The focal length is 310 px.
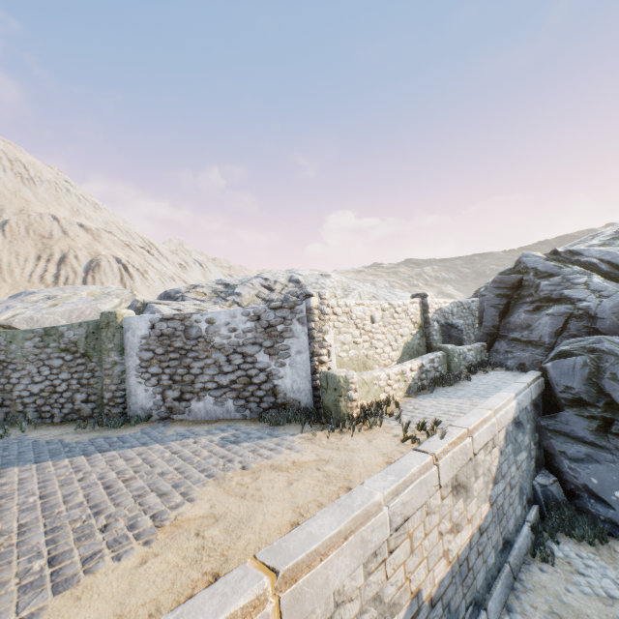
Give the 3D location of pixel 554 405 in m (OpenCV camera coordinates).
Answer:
(7.61, 2.99, 9.61)

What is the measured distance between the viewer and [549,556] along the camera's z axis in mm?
6973

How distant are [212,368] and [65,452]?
3502 millimetres

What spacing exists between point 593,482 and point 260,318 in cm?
955

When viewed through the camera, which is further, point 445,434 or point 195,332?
point 195,332

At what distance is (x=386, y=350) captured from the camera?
10109 mm

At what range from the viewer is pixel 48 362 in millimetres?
9602

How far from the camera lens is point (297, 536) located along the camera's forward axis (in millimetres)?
3262

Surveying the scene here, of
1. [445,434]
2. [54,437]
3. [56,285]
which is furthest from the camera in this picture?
[56,285]

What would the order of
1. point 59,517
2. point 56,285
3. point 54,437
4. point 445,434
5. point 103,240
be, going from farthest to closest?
point 103,240, point 56,285, point 54,437, point 445,434, point 59,517

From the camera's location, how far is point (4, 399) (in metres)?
9.90

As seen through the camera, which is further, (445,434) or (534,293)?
(534,293)

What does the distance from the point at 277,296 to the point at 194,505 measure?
1291cm

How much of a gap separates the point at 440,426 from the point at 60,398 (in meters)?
10.8

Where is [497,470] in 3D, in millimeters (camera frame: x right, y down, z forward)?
(4098, 3508, 6742)

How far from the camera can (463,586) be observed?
5.19 m

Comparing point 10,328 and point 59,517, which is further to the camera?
point 10,328

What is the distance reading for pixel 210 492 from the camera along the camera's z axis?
4.54 m

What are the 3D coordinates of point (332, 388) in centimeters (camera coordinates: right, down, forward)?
(52, 179, 702)

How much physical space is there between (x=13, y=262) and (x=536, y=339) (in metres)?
50.1

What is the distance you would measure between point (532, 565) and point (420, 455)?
4885 millimetres

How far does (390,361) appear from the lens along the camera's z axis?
10203 mm

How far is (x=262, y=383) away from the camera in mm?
8148
